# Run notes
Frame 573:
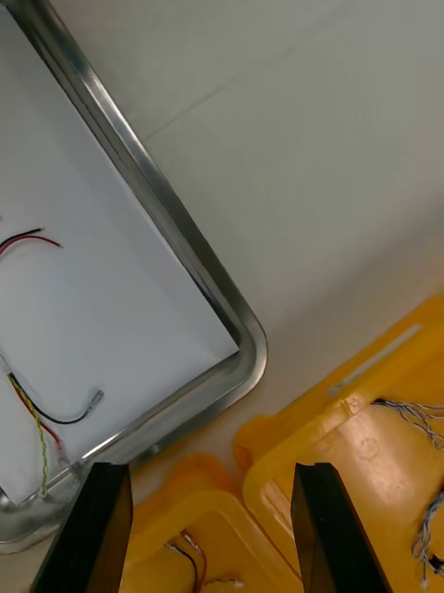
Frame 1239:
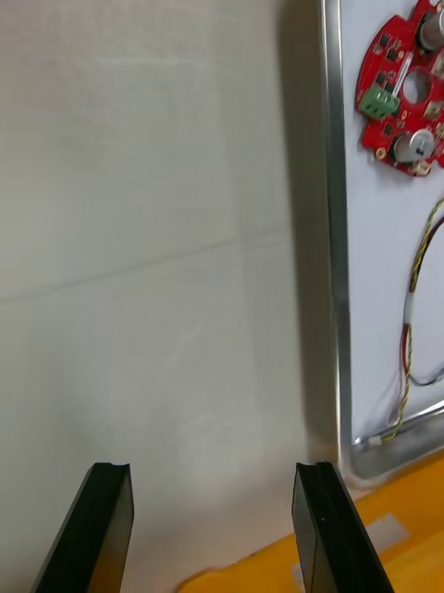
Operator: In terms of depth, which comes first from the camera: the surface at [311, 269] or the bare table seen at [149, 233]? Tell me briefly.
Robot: Looks like the bare table seen at [149, 233].
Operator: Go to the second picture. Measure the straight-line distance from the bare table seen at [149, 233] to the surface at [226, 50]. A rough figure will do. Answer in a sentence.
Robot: The distance is about 4in.
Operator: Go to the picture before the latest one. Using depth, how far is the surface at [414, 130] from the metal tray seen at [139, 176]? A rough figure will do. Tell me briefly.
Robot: Just about 9in.
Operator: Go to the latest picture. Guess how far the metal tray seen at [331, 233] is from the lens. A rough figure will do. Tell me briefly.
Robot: Maybe 8in.
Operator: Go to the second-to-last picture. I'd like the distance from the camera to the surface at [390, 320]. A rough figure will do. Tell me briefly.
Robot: 12in.
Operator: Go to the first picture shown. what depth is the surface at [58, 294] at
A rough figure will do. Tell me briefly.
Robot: About 11in.
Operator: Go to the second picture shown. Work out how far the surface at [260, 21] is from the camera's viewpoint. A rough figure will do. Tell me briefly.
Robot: Roughly 7in from the viewpoint.
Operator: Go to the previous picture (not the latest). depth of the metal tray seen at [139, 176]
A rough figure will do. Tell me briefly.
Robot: Looks like 10in.
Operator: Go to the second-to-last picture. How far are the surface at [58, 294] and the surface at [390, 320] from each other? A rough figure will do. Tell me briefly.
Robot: Somewhere around 11in.
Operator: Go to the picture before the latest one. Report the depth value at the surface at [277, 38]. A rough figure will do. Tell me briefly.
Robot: Around 11in.
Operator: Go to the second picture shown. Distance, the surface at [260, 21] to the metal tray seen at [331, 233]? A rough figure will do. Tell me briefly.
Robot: Somewhere around 5in.
